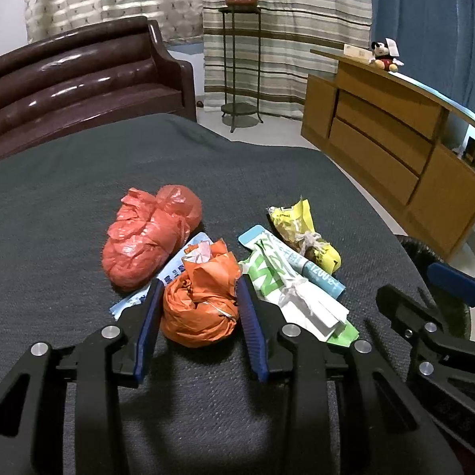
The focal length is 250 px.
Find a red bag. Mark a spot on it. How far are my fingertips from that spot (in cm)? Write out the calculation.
Where the fingertips would meet: pixel (201, 288), depth ≈ 13.1 cm
Red bag: pixel (151, 228), depth ≈ 14.4 cm
Forward = object depth − fingertip depth = 14.4 − 13.1 = 1.3 cm
Right of the fingertips ≈ -3.0 cm
Down from the fingertips ≈ -3.2 cm
Distance = √(forward² + right² + down²) = √(1.3² + (-3.0)² + (-3.2)²) = 4.6 cm
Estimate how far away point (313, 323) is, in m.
0.113
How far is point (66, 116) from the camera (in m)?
1.297
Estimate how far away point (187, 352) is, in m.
0.121
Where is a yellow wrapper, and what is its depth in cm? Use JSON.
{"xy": [292, 221], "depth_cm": 17.8}
